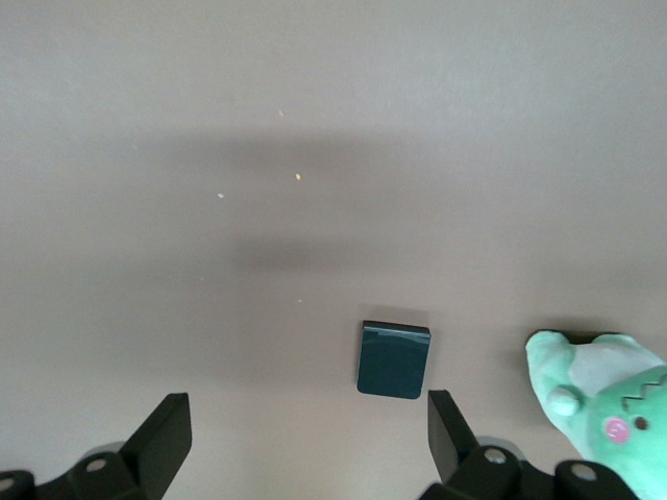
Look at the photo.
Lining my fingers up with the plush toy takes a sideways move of 0.212 m right.
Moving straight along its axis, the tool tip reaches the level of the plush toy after 0.117 m.
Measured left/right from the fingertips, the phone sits 0.074 m right.
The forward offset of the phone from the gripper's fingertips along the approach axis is 0.256 m.
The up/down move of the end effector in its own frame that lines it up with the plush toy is 0.064 m down.
